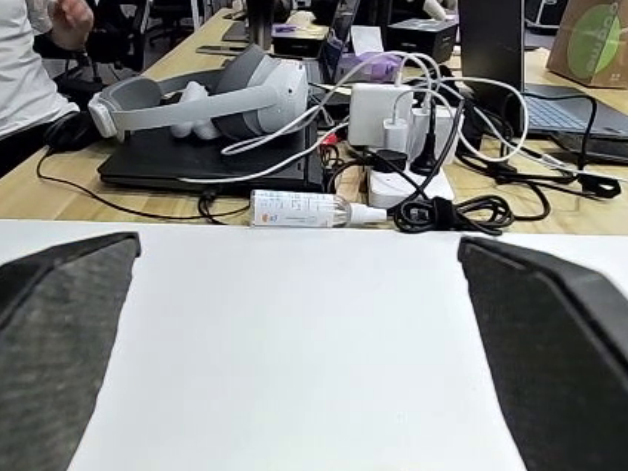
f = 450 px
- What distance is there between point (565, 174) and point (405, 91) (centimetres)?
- They're about 26.3 centimetres apart.
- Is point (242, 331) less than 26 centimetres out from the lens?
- no
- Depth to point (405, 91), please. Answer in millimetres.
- Roughly 555 millimetres from the viewpoint.
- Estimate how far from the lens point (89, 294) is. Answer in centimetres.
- The depth is 7.5 centimetres.
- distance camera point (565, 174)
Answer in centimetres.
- Depth: 63.2 centimetres.
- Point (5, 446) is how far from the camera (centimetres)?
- The camera is 5.6 centimetres from point (5, 446).
